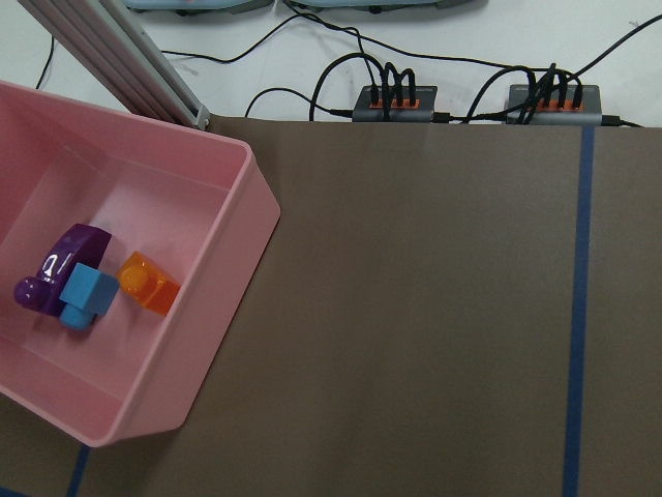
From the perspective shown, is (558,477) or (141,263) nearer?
(558,477)

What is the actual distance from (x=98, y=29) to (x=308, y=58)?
13.25 inches

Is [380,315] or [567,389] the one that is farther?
[380,315]

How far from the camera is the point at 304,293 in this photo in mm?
427

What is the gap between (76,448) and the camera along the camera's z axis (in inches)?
16.84

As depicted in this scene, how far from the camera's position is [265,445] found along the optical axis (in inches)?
15.31

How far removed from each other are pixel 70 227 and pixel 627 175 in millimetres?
543

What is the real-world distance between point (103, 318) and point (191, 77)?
399 millimetres

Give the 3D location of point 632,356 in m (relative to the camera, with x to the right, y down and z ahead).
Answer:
(0.220, 0.080, 0.350)

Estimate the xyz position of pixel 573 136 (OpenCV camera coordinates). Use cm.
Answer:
(21.2, -9.7, 42.0)

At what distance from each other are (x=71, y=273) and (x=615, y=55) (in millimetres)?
636

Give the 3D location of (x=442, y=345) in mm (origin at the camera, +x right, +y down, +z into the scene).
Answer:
(88, 79, 384)

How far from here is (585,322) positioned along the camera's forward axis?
365 mm

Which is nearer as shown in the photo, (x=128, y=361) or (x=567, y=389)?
(x=567, y=389)

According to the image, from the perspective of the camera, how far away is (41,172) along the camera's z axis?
1.808 feet

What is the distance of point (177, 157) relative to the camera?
45.9 centimetres

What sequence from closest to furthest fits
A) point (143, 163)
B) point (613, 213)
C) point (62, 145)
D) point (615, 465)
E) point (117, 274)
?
point (615, 465), point (613, 213), point (117, 274), point (143, 163), point (62, 145)

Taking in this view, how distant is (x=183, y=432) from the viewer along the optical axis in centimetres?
40.9

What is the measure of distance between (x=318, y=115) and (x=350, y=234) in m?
0.246

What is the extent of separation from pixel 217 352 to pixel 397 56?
439 millimetres

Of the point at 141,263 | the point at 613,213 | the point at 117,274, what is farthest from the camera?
the point at 117,274

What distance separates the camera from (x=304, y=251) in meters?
0.442

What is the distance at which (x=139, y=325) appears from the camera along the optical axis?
454mm
